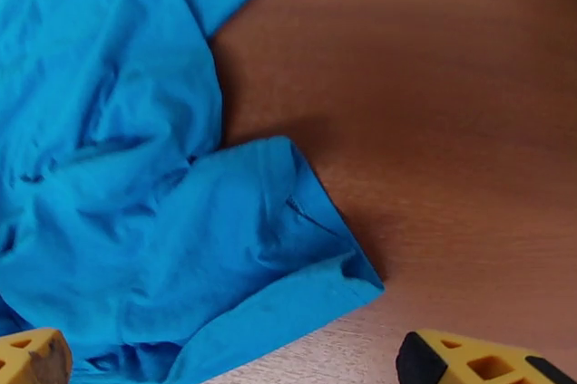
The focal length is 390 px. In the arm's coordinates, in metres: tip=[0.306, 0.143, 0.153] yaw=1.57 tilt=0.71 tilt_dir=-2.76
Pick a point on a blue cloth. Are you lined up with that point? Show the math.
Blue cloth: pixel (127, 175)
Spot straight below the gripper: (316, 283)
Error right in the image ~ -0.119 m
Error up in the image ~ 0.064 m
Image right, in the arm's axes = (cos(yaw), sin(yaw)) = (cos(1.57), sin(1.57)) = (0.001, 1.000)
Image up, in the arm's axes = (-sin(yaw), cos(yaw)) = (-1.000, 0.001)
Move = error right * image right + error up * image up = -0.119 * (0.001, 1.000) + 0.064 * (-1.000, 0.001) = (-0.064, -0.119) m
Goal = tip + move = (0.306, 0.143) + (-0.064, -0.119) = (0.242, 0.024) m
Length of the move = sqrt((-0.064)**2 + (-0.119)**2) = 0.135 m
Lined up (within 0.02 m)? 0.135 >= 0.02, so no
